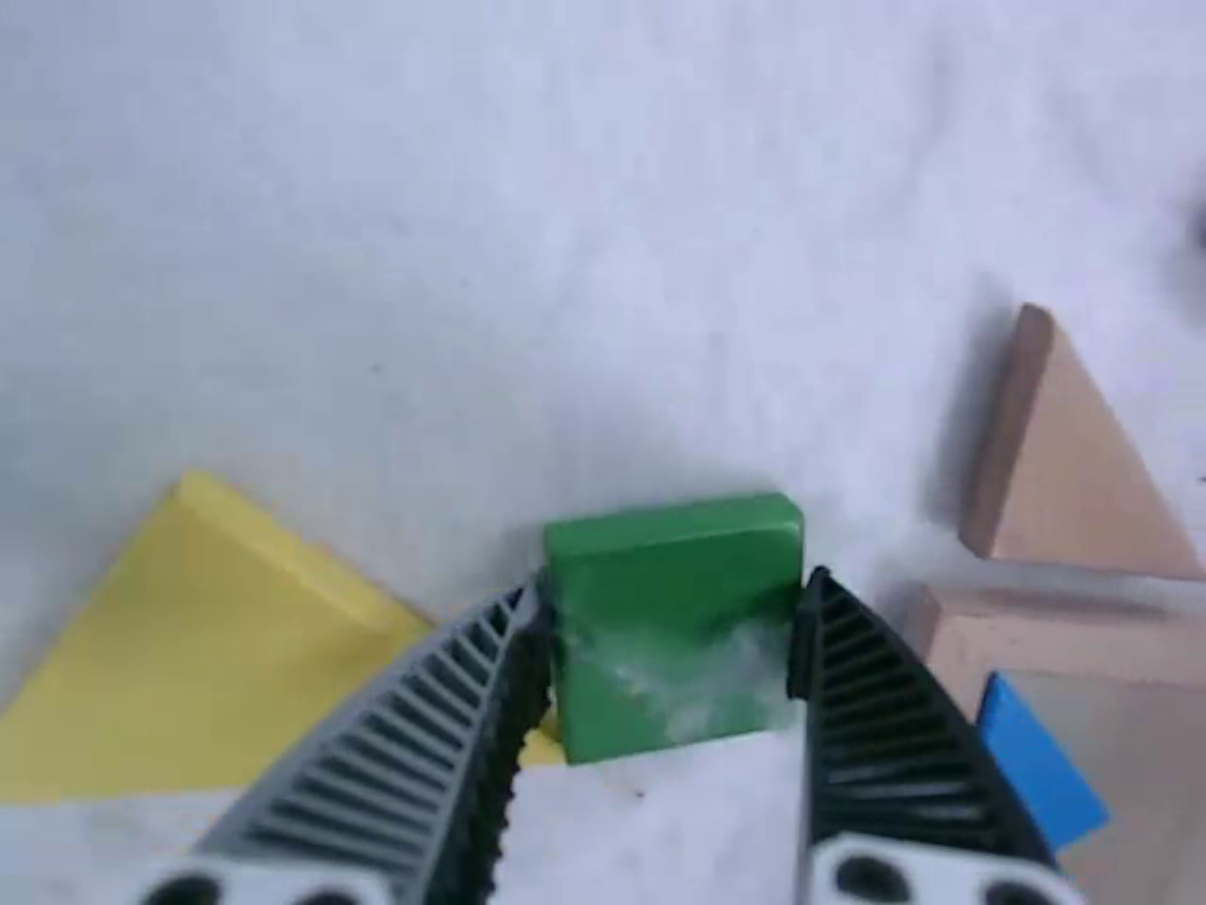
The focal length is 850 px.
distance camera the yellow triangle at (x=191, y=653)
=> 0.12 metres
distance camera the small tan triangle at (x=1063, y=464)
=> 0.11 metres
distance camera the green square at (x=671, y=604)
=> 0.11 metres
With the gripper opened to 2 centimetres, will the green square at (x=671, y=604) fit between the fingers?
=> Nope
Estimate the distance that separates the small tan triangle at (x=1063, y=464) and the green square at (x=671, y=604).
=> 0.05 metres
